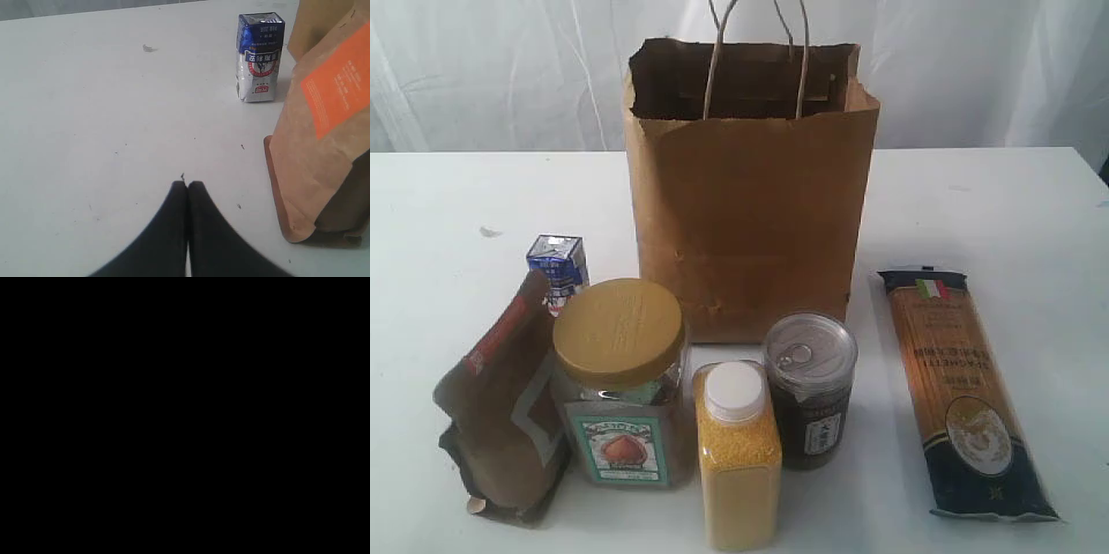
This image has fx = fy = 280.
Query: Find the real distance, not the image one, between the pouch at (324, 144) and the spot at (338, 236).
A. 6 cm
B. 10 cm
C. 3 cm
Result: B
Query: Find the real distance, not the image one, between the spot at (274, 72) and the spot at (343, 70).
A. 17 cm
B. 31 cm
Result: A
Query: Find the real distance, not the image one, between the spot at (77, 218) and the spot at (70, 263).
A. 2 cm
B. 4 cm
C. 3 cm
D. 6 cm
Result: B
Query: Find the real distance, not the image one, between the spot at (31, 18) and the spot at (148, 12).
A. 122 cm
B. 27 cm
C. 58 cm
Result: B
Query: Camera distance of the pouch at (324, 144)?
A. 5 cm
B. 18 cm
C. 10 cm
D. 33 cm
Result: B
